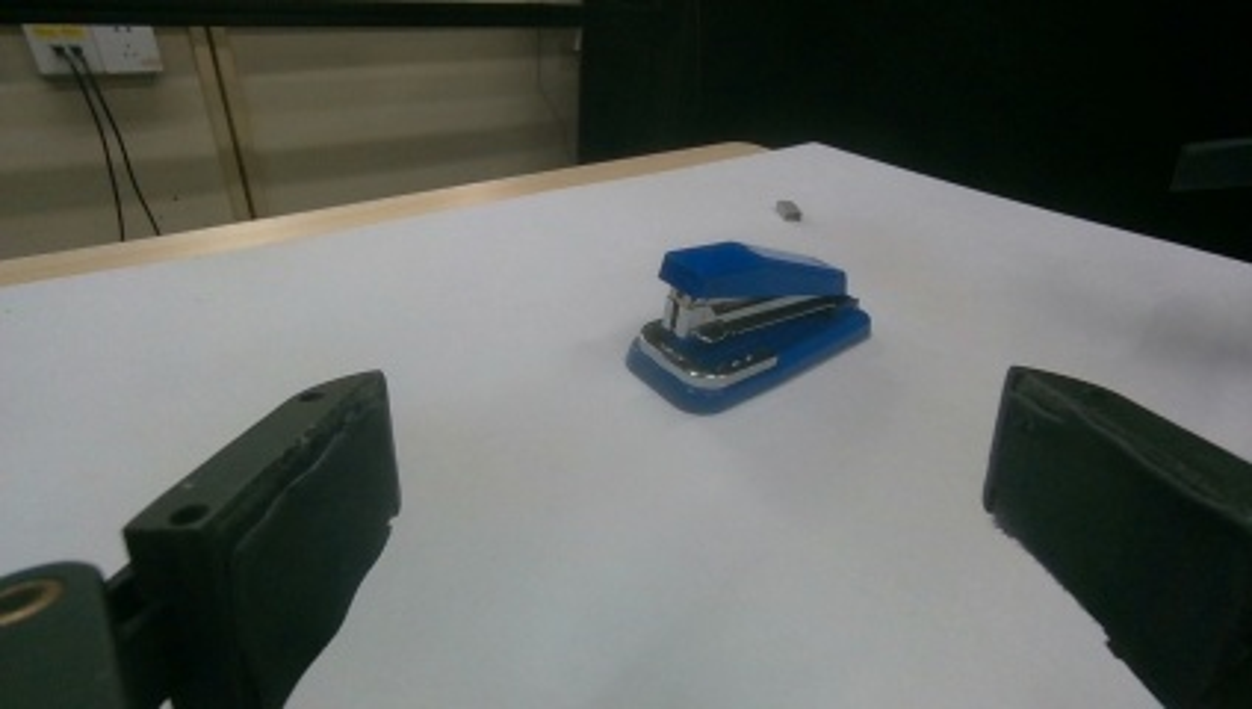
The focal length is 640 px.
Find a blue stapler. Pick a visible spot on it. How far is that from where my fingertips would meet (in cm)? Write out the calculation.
Where the fingertips would meet: pixel (680, 397), depth ≈ 11.4 cm
Blue stapler: pixel (763, 311), depth ≈ 30.1 cm
Ahead = object depth − fingertip depth = 30.1 − 11.4 = 18.7 cm
Right of the fingertips ≈ 5.5 cm
Down from the fingertips ≈ -2.8 cm
Straight-line distance = √(ahead² + right² + down²) = √(18.7² + 5.5² + (-2.8)²) = 19.7 cm
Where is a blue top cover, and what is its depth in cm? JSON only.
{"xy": [727, 270], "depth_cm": 27.0}
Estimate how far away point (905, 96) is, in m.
0.960
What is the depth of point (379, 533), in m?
0.085
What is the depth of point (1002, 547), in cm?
22.4
